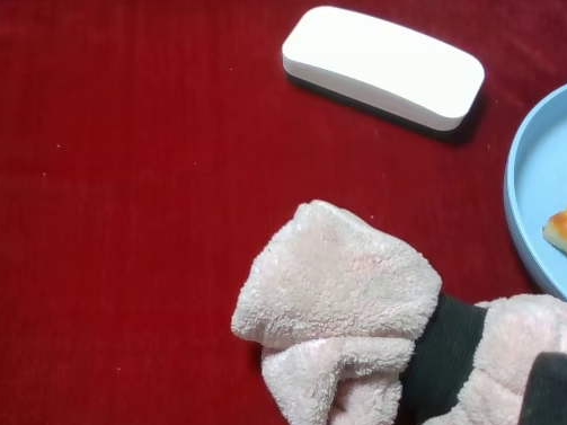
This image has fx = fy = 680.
Query: From the jaws, how far left or right is the plate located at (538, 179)? Give it in cm.
Result: right: 21.4
Query: please estimate depth for the plate
Give it in cm.
Result: 46.2
